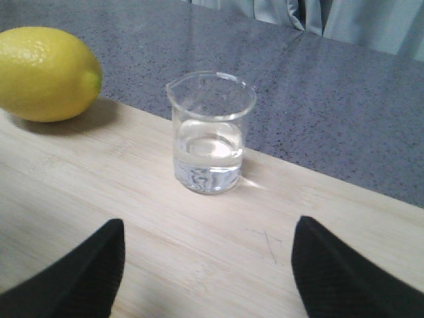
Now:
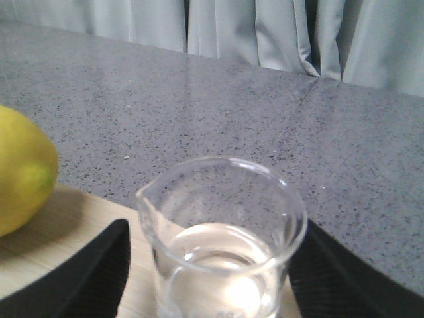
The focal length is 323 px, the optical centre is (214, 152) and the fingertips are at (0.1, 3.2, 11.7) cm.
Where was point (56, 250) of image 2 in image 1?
[103, 132]
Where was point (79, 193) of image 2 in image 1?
[113, 101]
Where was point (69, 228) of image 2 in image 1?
[109, 120]
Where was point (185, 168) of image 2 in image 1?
[192, 77]
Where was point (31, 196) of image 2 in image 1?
[89, 91]
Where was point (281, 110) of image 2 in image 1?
[265, 57]
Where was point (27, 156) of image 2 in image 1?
[86, 65]
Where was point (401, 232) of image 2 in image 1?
[332, 141]
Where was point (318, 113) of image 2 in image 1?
[295, 61]
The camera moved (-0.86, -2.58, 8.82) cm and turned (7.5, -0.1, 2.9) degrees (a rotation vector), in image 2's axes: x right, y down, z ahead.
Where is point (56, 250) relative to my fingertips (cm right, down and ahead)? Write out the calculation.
Match in image 1: (103, 132)
Lens distortion: small
With the camera's turn undone = (103, 132) rotated by (-7.5, 0.1, -2.9) degrees = (104, 180)
Parallax in y = 180 - 250 = -70 px
Pixels from centre = 180 - 152 = 28 px
Depth = (focal length · move down - pixels from centre · move ahead) / parallax = (323 · (-2.58) - 28 · 8.82) / (-70) = (-833.34 - 246.96) / (-70) = -1080.3 / (-70) = 15.4 cm
Right of the camera ≈ -7.4 cm
Down from the camera ≈ 4.6 cm
From the fingertips = (right, down, depth) - fingertips = (-7.4, 4.6, 15.4) - (0.1, 3.2, 11.7) = (-7.5, 1.4, 3.7) cm
Between the fingers? no
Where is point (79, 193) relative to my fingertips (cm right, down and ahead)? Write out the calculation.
Match in image 1: (113, 101)
Lens distortion: small
With the camera's turn undone = (113, 101) rotated by (-7.5, 0.1, -2.9) degrees = (113, 149)
Parallax in y = 149 - 193 = -44 px
Pixels from centre = 149 - 152 = -3 px
Depth = (focal length · move down - pixels from centre · move ahead) / parallax = (323 · (-2.58) - (-3) · 8.82) / (-44) = (-833.34 - (-26.46)) / (-44) = -806.88 / (-44) = 18.3 cm
Right of the camera = (x - centre x) · depth / focal length = (79 - 214) · 18.3 / 323 = -7.6 cm
Down from the camera = (y - centre y) · depth / focal length = (193 - 152) · 18.3 / 323 = 2.3 cm
From the fingertips = (right, down, depth) - fingertips = (-7.6, 2.3, 18.3) - (0.1, 3.2, 11.7) = (-7.7, -0.9, 6.6) cm
Between the fingers? no
